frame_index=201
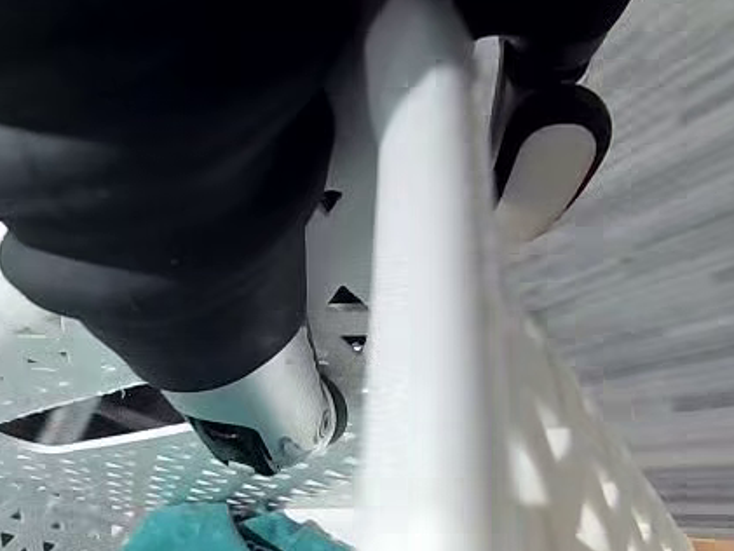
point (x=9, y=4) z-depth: 37 millimetres
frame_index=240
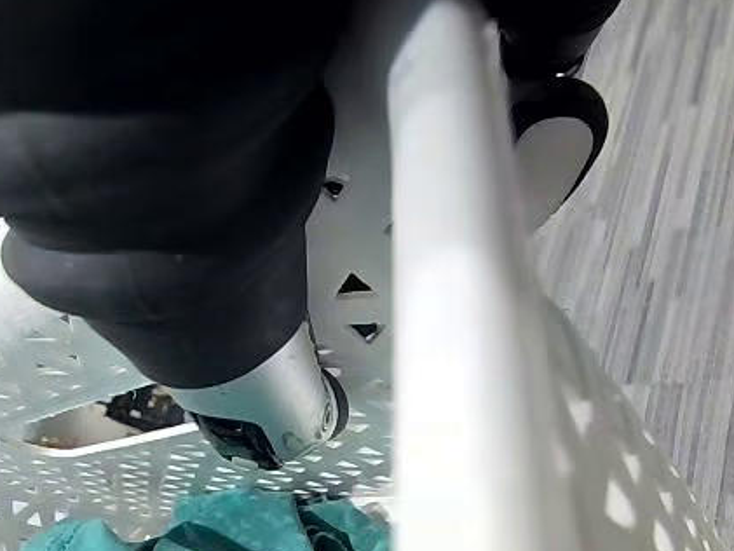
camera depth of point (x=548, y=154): 85 millimetres
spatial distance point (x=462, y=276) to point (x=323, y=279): 47 millimetres
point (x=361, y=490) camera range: 167 millimetres
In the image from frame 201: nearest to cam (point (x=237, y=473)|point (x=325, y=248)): Point (x=325, y=248)
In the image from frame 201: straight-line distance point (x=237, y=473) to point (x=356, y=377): 85 millimetres
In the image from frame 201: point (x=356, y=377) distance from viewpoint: 117 millimetres
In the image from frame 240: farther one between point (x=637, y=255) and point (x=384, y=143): Point (x=637, y=255)
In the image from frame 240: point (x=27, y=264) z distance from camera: 61 millimetres
